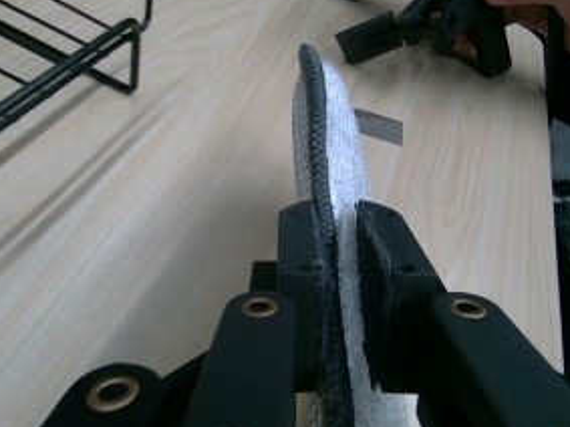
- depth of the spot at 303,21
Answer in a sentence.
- Seen from the camera, the spot at 303,21 lies at a depth of 32.6 centimetres.
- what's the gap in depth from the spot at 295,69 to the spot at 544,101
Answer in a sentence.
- Subtracting the depth of the spot at 295,69 from that of the spot at 544,101 gives 7.6 centimetres.
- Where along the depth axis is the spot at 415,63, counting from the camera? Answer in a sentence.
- The spot at 415,63 is at a depth of 33.6 centimetres.
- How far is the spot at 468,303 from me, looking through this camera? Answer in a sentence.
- In this image, the depth of the spot at 468,303 is roughly 7.2 centimetres.
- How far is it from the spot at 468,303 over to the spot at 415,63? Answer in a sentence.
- The 3D distance between the spot at 468,303 and the spot at 415,63 comes to 30.4 centimetres.
